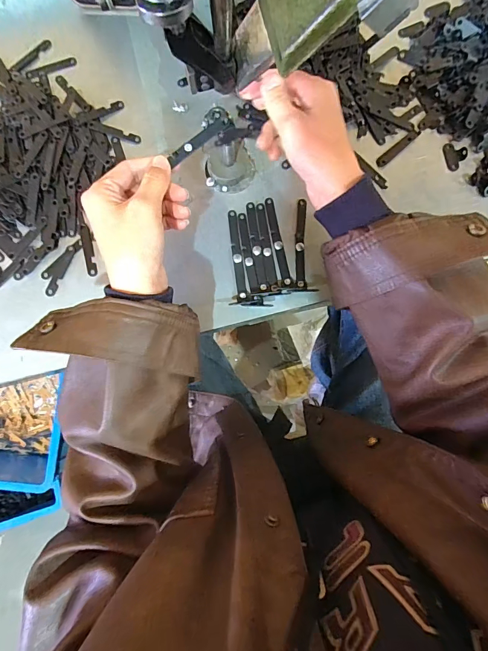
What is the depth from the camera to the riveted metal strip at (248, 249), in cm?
36.0
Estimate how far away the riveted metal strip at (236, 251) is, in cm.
36.0
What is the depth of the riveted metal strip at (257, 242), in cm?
36.1
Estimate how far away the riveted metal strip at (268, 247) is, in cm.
36.1
